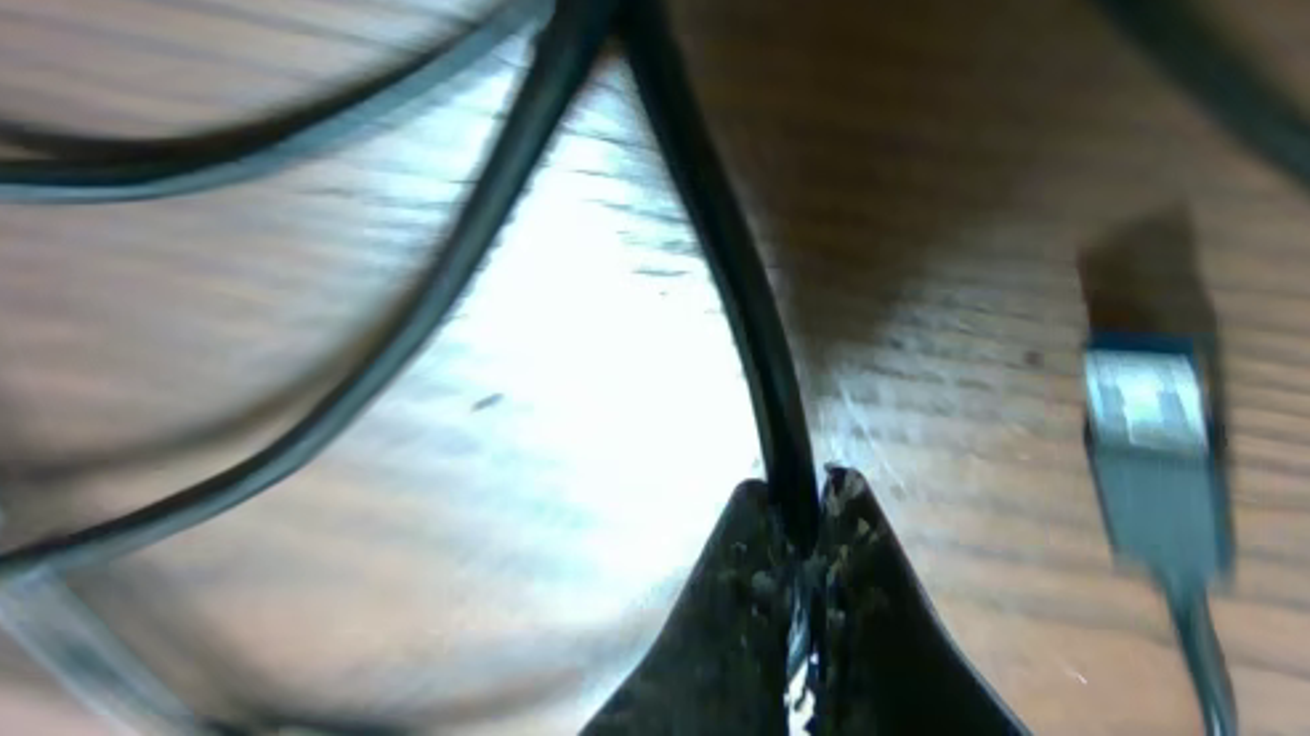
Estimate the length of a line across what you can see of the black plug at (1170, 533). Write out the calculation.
True span: about 1.5 cm
Endpoints: (1109, 539), (1230, 528)
Span in the image = sqrt((1230 - 1109)^2 + (539 - 528)^2) = 121 px
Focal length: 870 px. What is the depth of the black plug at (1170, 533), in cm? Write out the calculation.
Distance = focal length * true span / span in the image = 870 * 1.5 / 121 = 10.8 cm
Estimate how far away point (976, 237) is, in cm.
9.2
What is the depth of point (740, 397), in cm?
10.3
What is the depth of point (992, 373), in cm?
10.0
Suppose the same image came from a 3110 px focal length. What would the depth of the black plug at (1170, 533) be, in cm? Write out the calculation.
Distance = focal length * true span / span in the image = 3110 * 1.5 / 121 = 38.6 cm
